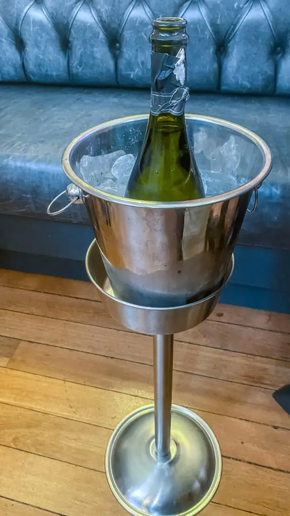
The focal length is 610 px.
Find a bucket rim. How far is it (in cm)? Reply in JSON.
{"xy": [169, 205], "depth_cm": 53.1}
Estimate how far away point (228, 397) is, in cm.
111.2
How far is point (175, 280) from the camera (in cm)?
60.7
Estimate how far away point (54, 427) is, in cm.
108.0
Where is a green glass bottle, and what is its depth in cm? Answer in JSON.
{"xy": [166, 124], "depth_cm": 65.2}
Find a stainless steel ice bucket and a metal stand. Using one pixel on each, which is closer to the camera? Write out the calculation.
Stainless steel ice bucket: at (170, 229), depth ≈ 56.3 cm
Metal stand: at (162, 391), depth ≈ 85.6 cm
Comparison: 56.3 < 85.6
Answer: stainless steel ice bucket
